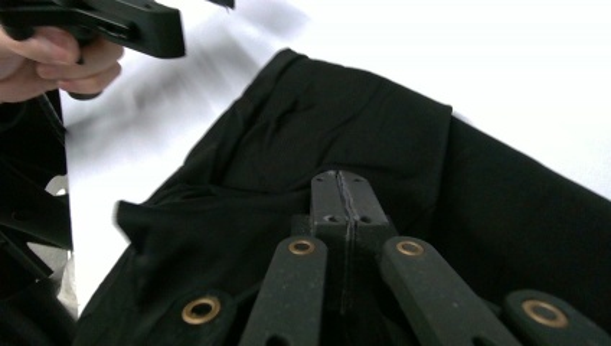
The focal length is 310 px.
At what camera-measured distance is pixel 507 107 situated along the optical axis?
0.130 meters

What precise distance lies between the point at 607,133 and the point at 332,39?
0.144 meters

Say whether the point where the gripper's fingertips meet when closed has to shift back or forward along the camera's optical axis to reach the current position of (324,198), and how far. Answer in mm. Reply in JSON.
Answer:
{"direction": "back", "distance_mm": 23}

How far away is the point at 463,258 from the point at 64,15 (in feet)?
0.629

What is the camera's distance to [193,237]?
0.511ft

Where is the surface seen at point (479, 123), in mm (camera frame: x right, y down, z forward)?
(74, -21, 133)

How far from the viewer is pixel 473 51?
14.9 cm

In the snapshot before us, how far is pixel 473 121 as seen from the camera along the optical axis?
0.440 ft

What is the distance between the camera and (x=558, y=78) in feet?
0.414

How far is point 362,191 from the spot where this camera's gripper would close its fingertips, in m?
0.021

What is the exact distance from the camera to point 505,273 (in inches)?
3.40

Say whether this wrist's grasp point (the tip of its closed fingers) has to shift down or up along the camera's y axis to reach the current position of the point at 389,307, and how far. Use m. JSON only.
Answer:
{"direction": "down", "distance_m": 0.024}

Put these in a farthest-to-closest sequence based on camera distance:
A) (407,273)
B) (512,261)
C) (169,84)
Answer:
(169,84), (512,261), (407,273)

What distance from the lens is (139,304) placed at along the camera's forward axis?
15.6 centimetres

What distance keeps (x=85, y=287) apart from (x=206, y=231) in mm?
111

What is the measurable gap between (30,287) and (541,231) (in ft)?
1.488

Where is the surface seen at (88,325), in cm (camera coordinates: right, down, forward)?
(-11.7, 8.2, 16.8)

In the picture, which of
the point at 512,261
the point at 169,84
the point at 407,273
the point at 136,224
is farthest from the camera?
the point at 169,84

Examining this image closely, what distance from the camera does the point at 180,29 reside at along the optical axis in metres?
0.148

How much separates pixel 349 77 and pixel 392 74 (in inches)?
0.90

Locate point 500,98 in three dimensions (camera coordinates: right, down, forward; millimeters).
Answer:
(84, -32, 133)

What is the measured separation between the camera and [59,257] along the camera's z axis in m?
1.162

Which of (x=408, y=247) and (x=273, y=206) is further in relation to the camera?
(x=273, y=206)

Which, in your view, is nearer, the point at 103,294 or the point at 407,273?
the point at 407,273

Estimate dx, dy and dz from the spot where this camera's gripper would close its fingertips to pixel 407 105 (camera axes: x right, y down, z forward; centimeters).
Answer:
(3.5, -3.5, 2.2)

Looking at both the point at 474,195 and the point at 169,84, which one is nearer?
the point at 474,195

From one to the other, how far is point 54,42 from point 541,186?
8.84 inches
